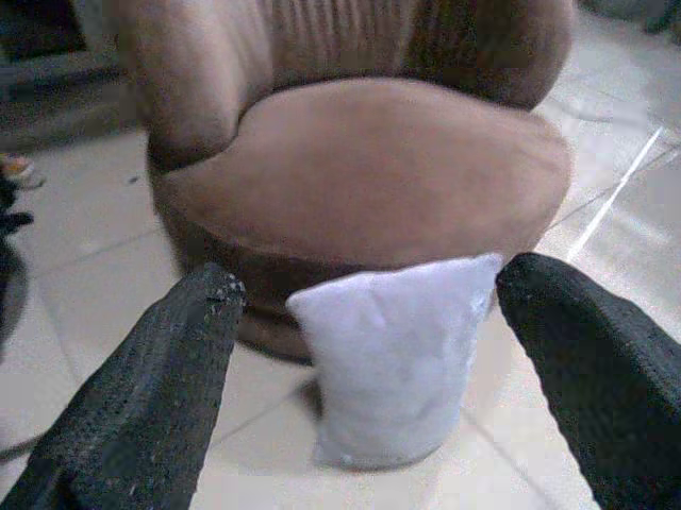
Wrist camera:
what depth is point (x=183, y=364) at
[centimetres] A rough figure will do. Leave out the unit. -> 7
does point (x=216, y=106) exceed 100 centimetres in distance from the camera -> No
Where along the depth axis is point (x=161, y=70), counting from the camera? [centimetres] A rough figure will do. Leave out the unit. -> 54
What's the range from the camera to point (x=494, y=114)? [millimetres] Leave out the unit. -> 822
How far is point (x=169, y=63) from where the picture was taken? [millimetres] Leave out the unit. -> 541
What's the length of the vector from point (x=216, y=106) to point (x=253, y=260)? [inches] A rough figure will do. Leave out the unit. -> 9
